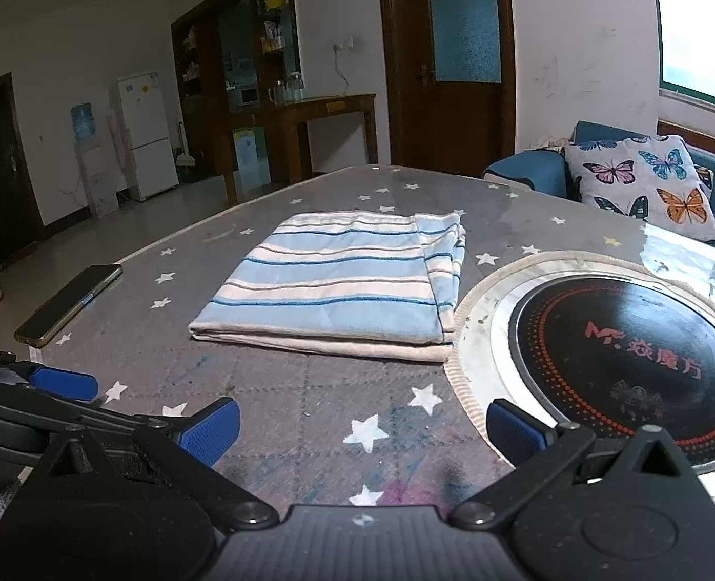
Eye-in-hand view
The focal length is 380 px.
the butterfly cushion near x=639, y=184 ↔ the round induction cooktop near x=629, y=370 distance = 135.4 cm.
the butterfly cushion near x=639, y=184 to the round induction cooktop near x=629, y=370 depth separation = 90.9 cm.
distance between the point at x=314, y=146 and the point at x=411, y=491 = 307.7 cm.
